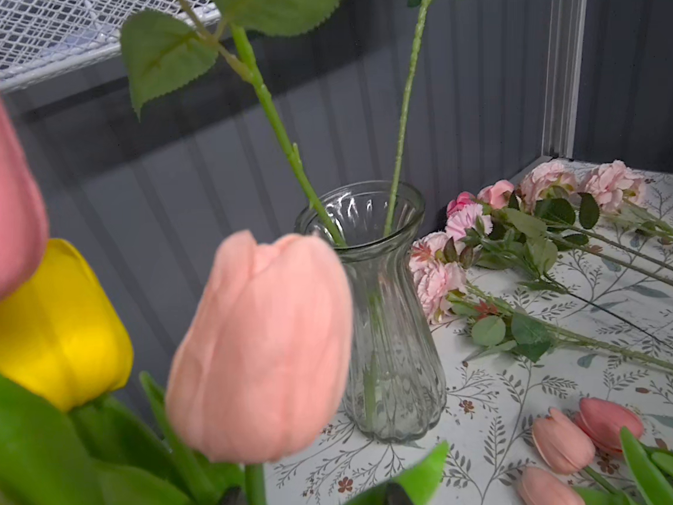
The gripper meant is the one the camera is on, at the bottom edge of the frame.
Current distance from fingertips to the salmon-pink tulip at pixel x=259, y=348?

approx 1.9in

